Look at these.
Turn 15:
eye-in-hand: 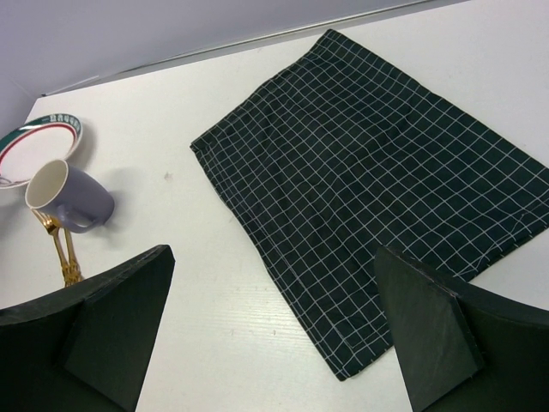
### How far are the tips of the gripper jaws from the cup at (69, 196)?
About 43.2 cm

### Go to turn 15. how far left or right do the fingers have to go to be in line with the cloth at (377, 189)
Right by 12.3 cm

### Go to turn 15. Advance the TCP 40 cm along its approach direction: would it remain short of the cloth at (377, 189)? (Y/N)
N

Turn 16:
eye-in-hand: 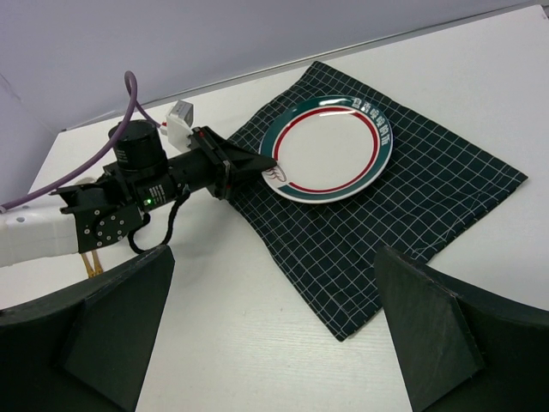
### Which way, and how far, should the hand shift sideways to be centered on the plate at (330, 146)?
Right by 8.8 cm

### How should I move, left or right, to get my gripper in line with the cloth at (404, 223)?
Right

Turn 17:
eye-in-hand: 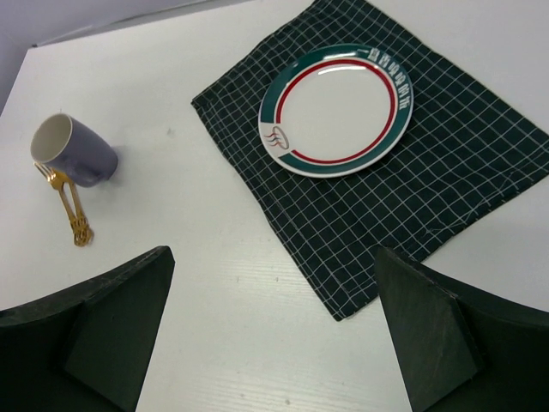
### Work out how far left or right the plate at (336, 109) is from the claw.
Right by 8.4 cm

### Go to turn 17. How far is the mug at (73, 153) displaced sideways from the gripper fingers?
Left by 28.7 cm

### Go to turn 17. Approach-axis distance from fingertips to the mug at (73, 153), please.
About 28.7 cm

